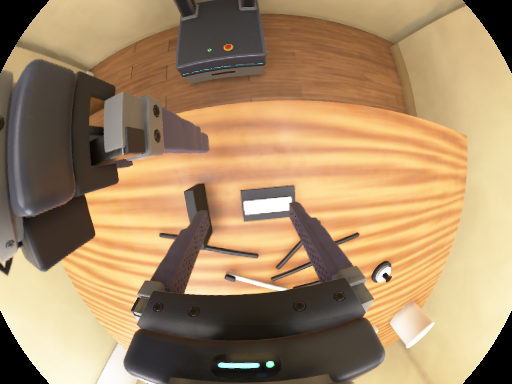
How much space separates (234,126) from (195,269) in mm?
318

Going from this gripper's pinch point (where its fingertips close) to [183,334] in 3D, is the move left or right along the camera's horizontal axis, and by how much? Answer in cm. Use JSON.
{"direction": "left", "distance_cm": 1.6}

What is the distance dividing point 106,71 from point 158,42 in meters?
0.562

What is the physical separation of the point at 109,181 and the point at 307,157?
0.305m

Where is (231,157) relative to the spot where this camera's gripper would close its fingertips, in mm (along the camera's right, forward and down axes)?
(-36, 131, -84)

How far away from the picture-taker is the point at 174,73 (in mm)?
873

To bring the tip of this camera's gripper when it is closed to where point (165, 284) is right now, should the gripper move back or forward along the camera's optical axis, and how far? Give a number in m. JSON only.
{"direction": "back", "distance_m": 0.096}

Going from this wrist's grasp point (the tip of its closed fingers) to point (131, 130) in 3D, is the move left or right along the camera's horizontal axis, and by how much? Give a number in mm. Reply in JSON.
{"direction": "left", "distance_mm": 28}

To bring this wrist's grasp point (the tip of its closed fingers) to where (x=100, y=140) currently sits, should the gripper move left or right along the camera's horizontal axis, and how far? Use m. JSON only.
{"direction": "left", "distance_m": 0.041}

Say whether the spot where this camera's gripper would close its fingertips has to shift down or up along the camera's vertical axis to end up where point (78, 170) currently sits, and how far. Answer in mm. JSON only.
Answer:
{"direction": "up", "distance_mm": 28}

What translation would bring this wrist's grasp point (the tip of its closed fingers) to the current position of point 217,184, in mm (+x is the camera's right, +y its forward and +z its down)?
(-64, 141, -36)

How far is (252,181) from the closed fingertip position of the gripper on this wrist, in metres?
0.148

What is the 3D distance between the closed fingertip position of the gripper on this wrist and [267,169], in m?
0.155

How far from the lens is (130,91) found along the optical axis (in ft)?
2.857

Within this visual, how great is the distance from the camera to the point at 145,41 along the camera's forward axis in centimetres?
77.2

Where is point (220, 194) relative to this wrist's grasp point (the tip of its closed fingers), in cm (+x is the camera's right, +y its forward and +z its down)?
(-5.9, 14.5, -1.7)

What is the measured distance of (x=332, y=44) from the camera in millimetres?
851

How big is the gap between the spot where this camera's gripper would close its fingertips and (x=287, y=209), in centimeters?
15.2

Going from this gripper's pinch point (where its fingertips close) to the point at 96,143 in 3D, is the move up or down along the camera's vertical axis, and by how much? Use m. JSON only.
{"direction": "up", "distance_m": 0.037}

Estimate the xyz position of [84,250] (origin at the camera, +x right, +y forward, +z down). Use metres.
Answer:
(-0.571, 0.333, 0.195)
